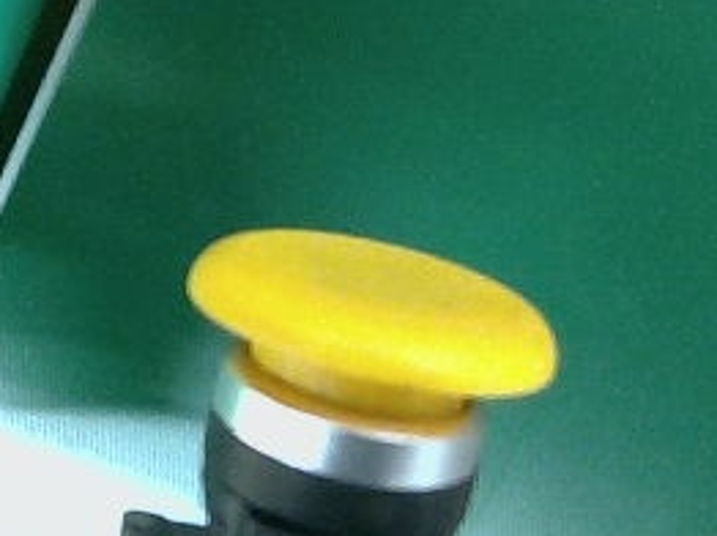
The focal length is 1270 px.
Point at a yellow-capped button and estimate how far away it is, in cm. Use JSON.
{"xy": [381, 329], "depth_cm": 13.2}
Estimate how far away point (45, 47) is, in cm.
24.1
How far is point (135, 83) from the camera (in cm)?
19.3
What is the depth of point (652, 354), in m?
0.208
